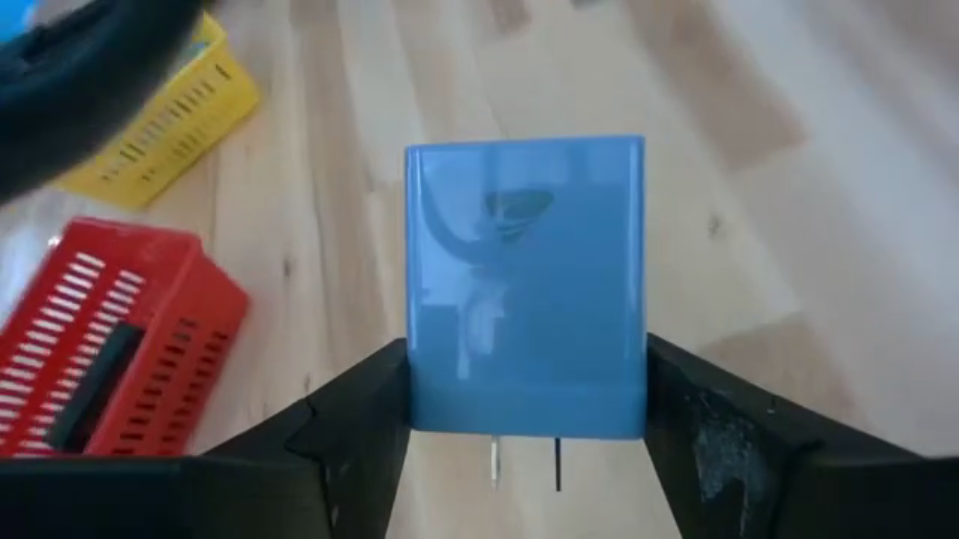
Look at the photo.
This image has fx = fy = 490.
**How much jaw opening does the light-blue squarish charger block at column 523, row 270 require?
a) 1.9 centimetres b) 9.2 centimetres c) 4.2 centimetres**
c

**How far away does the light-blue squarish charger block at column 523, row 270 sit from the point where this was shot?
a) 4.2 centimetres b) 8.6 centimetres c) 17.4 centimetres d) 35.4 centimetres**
b

